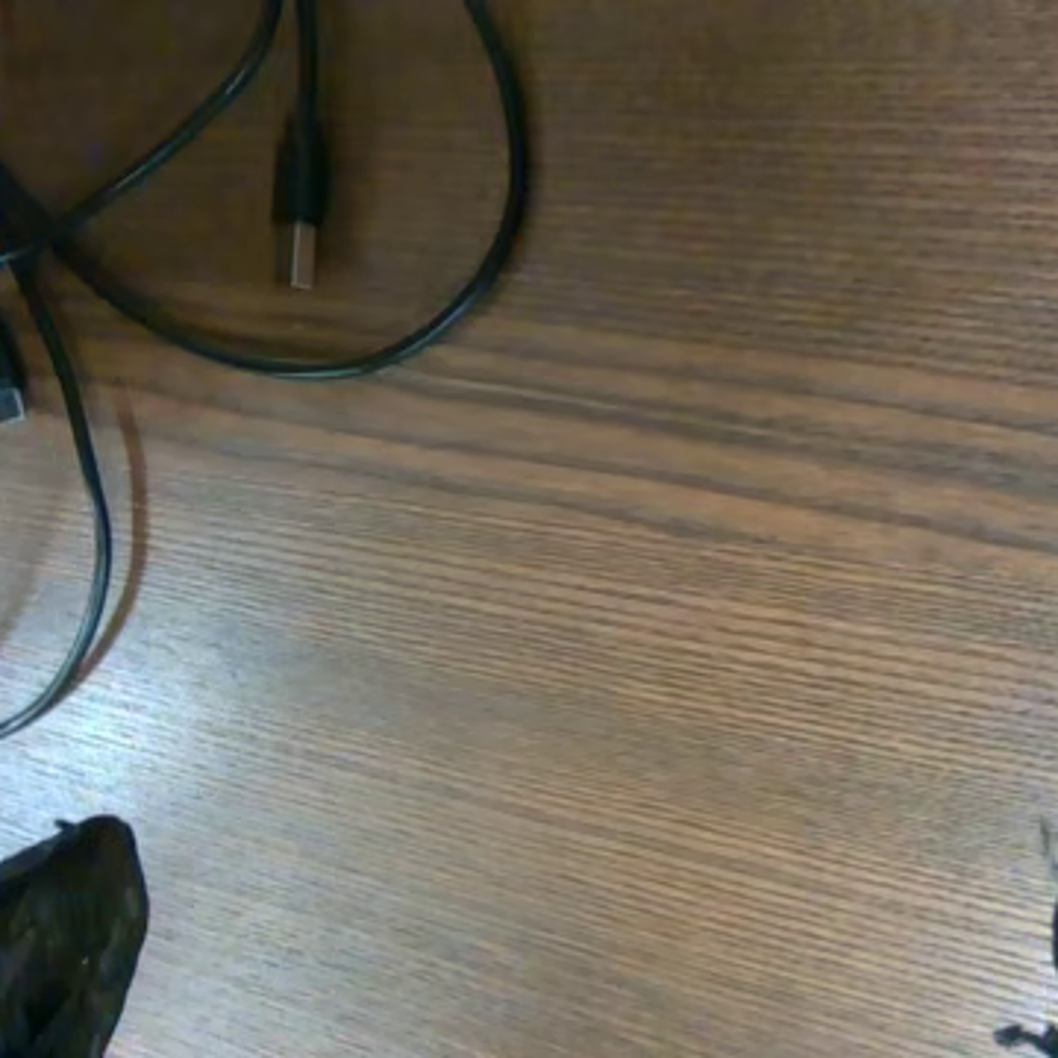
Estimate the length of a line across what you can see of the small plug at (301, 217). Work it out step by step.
Physical size ≈ 3.6 cm
Edges: (301, 113), (301, 289)
Size in the image = 289 - 113 = 176 px
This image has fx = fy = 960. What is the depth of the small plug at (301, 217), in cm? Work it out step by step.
Distance = focal length × physical size / size in the image = 960 × 3.6 / 176 = 19.6 cm
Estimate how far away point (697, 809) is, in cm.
19.6
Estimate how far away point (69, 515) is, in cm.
24.0
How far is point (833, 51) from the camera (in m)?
0.17
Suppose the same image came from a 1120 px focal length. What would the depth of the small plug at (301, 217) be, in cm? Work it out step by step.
Distance = focal length × physical size / size in the image = 1120 × 3.6 / 176 = 22.9 cm
